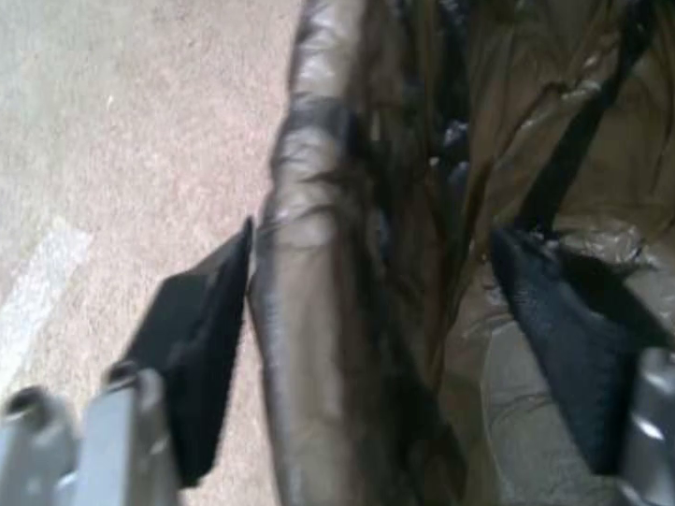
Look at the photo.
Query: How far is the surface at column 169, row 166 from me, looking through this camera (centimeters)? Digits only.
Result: 43.8
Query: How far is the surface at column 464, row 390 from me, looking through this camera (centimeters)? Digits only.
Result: 29.5
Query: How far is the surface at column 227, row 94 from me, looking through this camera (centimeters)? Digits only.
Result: 44.8
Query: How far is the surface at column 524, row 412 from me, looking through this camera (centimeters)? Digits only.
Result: 28.6
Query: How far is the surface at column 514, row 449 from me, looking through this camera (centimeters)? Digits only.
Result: 28.1
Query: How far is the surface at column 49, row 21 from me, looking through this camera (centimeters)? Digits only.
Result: 51.4
